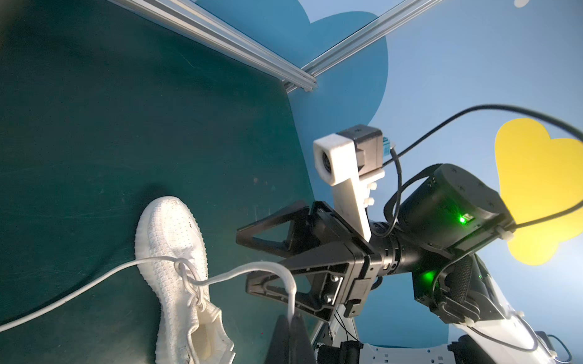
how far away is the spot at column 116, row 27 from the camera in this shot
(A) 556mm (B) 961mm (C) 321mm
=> C
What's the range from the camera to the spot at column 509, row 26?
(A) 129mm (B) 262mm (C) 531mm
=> C
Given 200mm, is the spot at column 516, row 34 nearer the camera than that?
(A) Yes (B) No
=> B
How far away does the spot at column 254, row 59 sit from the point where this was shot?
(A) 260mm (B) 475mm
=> B
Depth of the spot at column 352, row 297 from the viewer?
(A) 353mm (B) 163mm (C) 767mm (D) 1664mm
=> B
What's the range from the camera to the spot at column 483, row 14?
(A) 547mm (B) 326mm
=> A
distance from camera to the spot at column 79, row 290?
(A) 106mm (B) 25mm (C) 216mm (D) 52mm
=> C
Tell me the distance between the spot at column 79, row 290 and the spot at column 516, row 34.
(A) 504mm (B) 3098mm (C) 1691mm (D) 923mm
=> D
